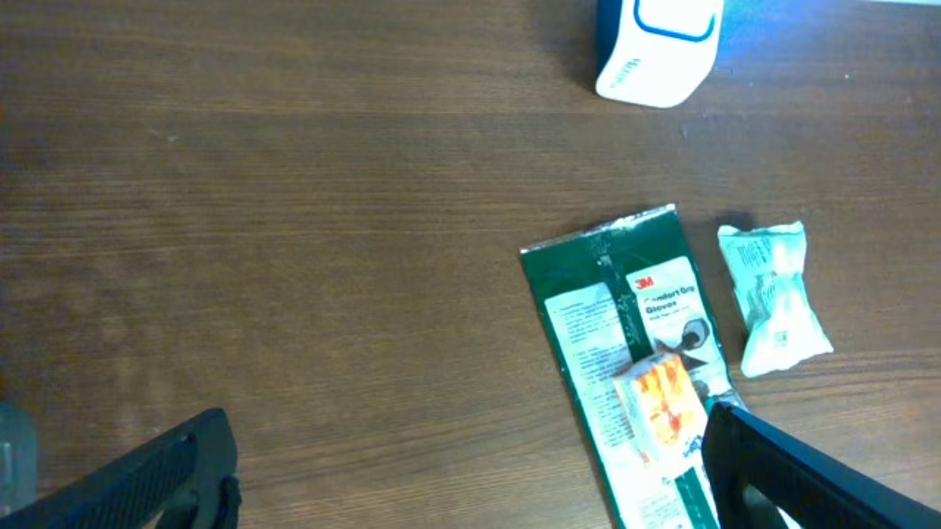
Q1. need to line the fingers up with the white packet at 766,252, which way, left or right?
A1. My answer: right.

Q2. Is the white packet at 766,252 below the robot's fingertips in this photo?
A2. No.

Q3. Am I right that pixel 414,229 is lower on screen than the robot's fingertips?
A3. No.

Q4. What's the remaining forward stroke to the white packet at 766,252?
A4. That'd be 27.9cm.

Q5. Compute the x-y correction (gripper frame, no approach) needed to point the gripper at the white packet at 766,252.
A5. Move the gripper 23.8cm right and 8.6cm down.

